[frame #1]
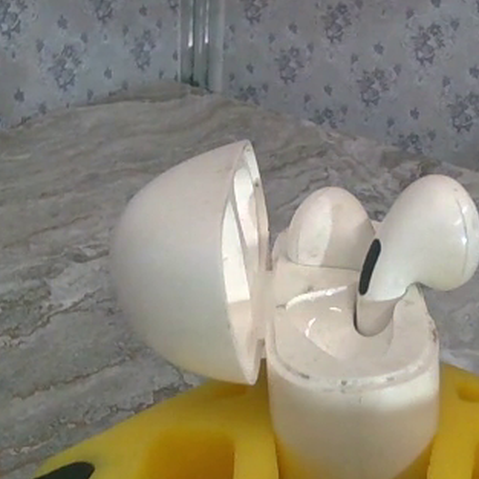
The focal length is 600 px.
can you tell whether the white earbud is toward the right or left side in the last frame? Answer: right
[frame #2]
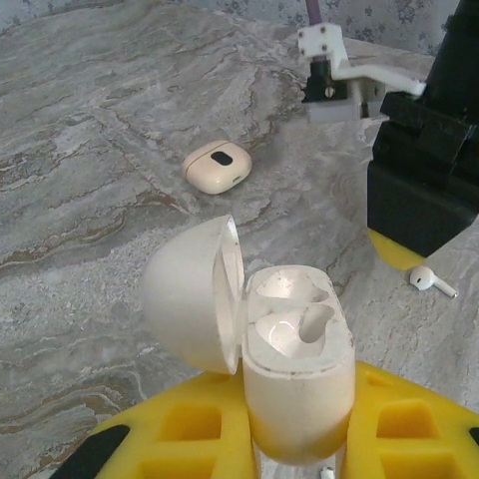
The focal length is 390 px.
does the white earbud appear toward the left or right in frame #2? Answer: right
